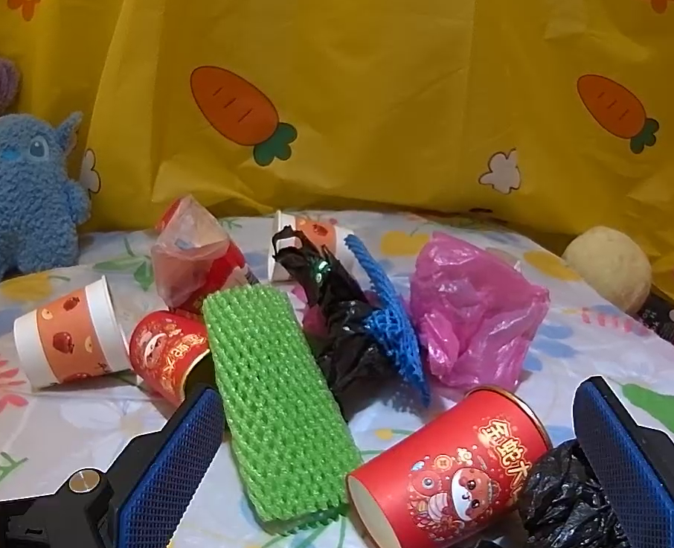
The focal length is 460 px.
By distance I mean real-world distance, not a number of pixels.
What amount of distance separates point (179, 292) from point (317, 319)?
9.9cm

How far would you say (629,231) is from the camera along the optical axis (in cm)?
66.8

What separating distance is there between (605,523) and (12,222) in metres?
0.553

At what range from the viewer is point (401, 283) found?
0.478 m

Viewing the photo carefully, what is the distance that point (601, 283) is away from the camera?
1.729ft

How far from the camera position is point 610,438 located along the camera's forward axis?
8.2 centimetres

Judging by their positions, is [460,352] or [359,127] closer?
[460,352]

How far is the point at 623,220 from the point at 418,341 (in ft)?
1.933

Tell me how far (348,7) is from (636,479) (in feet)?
1.782

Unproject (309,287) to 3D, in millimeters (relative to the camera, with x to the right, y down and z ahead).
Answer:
(-18, 9, 305)

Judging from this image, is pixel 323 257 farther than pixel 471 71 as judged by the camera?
No

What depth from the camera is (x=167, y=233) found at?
271 mm

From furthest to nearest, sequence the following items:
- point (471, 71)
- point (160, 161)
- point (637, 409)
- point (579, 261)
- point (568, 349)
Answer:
point (579, 261)
point (160, 161)
point (471, 71)
point (568, 349)
point (637, 409)

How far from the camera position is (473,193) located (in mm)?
569

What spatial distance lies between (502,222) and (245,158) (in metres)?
0.379

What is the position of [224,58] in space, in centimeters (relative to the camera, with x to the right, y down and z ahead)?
(-15.2, -27.3, 52.4)

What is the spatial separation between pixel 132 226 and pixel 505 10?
1.785ft

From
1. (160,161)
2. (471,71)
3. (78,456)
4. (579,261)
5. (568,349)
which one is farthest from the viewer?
(579,261)

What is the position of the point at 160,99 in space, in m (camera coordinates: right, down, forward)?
(-0.208, -0.196, 0.466)

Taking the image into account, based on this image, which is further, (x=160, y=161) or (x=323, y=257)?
(x=160, y=161)

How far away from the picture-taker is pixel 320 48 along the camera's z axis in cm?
51.1

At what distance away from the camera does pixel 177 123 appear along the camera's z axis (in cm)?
52.0

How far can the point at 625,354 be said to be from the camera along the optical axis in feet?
1.153
